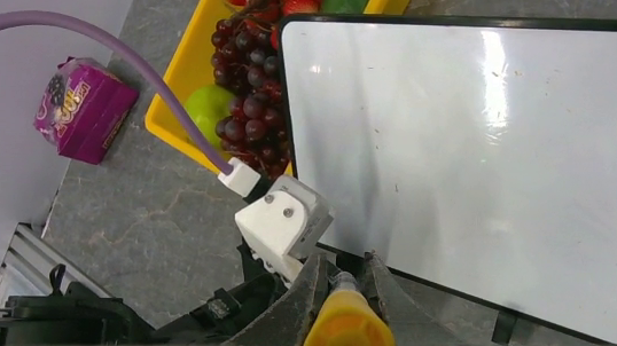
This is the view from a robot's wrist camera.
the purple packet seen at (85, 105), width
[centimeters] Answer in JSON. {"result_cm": 11.7}
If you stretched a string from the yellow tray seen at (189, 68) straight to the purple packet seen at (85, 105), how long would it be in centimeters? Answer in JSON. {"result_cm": 18.2}
